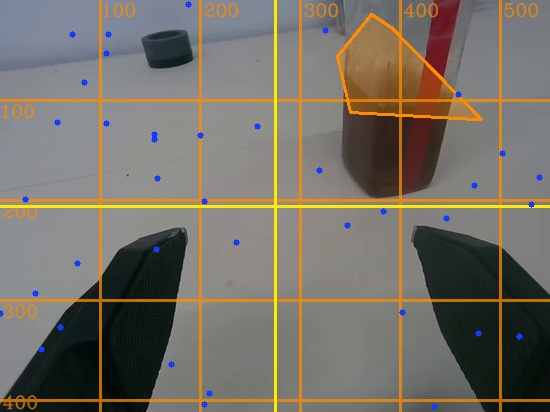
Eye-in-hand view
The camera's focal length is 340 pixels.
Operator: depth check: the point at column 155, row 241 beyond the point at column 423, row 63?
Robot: No
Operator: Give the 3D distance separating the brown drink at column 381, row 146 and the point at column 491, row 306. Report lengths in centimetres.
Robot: Close to 13.1 cm.
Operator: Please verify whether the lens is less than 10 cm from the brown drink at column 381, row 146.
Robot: No
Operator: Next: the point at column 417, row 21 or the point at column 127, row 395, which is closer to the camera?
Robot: The point at column 127, row 395 is the nearer one.
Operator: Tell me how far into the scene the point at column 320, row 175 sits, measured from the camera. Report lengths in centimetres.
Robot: Roughly 22.9 cm from the viewpoint.
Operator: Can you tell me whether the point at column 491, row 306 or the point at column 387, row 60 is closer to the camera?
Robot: The point at column 491, row 306.
